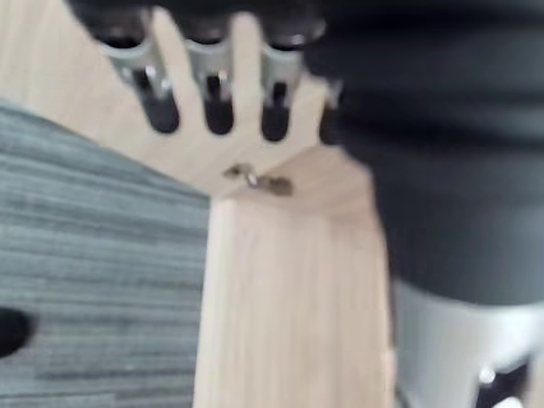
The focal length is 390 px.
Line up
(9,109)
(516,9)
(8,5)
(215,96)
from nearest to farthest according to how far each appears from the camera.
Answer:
(516,9), (215,96), (8,5), (9,109)

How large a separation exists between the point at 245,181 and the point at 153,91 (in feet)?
1.336

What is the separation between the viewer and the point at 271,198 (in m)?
0.608

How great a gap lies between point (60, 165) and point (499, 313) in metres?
0.623

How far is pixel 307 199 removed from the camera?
23.94 inches

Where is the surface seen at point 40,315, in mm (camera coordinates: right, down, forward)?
(-308, 148, 509)

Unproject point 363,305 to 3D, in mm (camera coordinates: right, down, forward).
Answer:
(172, 190, 720)

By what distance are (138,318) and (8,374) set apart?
0.168 metres

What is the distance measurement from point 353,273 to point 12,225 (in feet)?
1.811

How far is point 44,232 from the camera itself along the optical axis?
53.5 centimetres

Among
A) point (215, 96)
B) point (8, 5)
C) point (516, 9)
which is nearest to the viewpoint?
point (516, 9)

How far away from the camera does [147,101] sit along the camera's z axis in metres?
0.150

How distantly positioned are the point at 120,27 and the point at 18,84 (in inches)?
17.51

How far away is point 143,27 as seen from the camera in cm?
11.1

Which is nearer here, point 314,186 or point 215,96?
point 215,96

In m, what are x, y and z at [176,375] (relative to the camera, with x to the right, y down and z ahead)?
(-0.146, 0.263, 0.584)

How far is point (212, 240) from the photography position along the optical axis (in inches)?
25.54

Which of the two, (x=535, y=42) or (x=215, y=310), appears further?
(x=215, y=310)

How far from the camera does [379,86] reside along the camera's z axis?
0.168 ft

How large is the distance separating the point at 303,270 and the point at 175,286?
216 millimetres

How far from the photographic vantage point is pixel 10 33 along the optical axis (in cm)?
37.3

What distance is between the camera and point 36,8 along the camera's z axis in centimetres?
33.3

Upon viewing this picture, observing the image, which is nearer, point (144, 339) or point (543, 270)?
point (543, 270)
